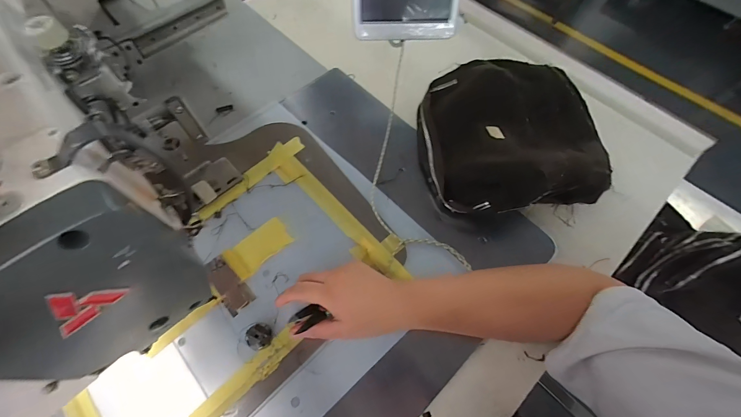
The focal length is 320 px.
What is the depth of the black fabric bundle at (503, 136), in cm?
47.6
